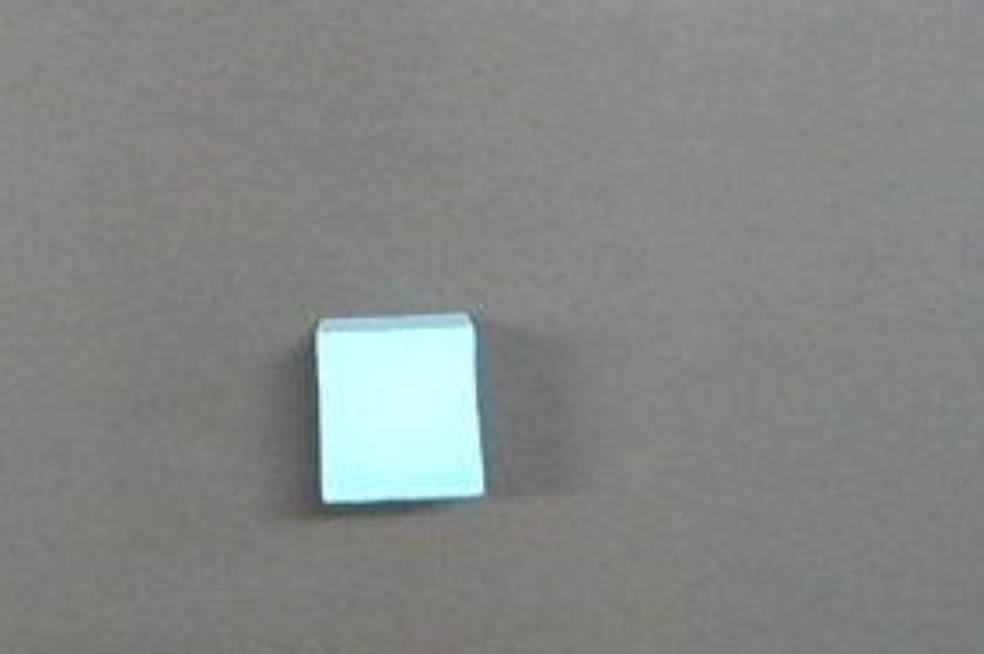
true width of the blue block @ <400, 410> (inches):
2.4
